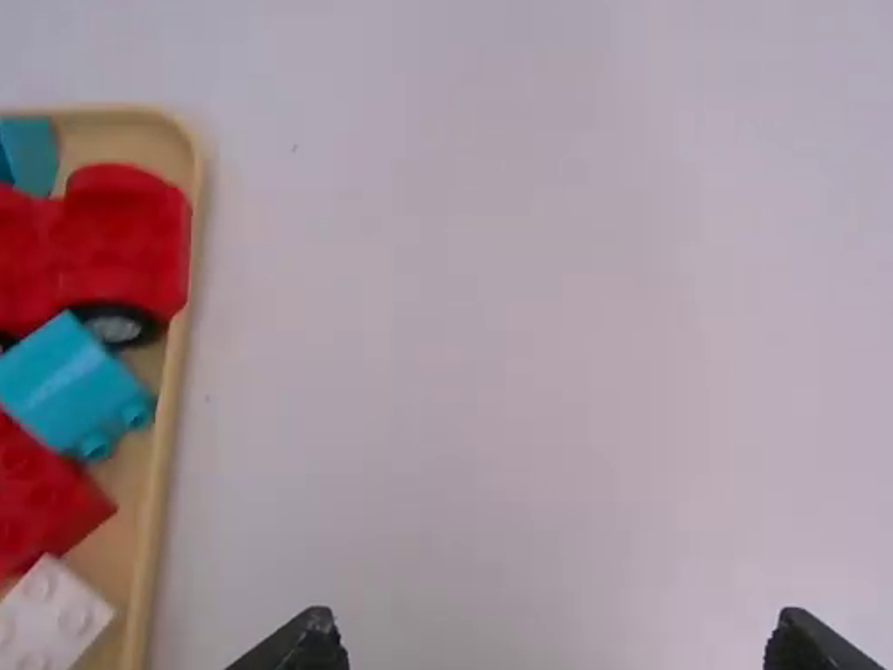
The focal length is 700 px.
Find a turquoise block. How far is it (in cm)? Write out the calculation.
Position in the image: (61, 386)
Edges: (31, 431), (110, 352)
Size in the image = sqrt((110 - 31)^2 + (431 - 352)^2) = 112 px
Actual size ≈ 3.3 cm
Distance from the camera = focal length * actual size / size in the image = 700 * 3.3 / 112 = 20.6 cm
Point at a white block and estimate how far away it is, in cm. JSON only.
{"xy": [33, 653], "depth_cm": 20.6}
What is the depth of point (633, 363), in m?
0.253
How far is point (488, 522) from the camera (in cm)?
23.2
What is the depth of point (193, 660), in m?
0.215
